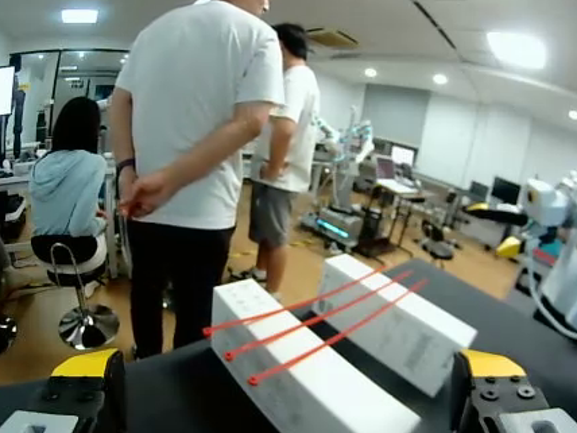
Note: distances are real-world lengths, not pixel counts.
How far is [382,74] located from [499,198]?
9.747 ft

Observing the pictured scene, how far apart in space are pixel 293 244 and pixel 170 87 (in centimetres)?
227.1

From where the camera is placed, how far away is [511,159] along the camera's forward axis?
11.688 ft

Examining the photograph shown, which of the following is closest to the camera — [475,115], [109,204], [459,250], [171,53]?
[171,53]

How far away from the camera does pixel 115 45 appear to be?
157.57 inches

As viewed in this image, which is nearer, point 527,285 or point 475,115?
point 527,285

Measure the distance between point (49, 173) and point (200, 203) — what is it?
0.65 metres

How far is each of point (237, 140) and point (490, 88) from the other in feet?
14.21

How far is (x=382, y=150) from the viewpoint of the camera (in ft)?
19.02

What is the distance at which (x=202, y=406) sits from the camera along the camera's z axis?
0.28 m

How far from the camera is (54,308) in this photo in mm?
1197

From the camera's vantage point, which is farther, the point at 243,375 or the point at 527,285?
the point at 527,285

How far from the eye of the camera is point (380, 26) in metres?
2.77

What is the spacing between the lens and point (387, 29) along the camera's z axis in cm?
280.1

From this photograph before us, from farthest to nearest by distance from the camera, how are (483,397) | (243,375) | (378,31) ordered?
(378,31) → (243,375) → (483,397)

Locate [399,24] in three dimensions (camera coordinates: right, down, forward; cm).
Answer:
(126.3, -222.6, 257.1)

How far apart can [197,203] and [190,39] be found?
0.43 metres

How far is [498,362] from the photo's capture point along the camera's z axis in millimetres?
76

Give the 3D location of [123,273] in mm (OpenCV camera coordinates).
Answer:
(-1177, 389, 1766)

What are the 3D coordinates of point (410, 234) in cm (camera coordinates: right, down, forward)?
(169.4, 23.1, 372.0)

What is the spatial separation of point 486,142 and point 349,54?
8.947 ft

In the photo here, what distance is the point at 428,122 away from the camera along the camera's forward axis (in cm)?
484.0

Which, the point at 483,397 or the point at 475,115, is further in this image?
the point at 475,115
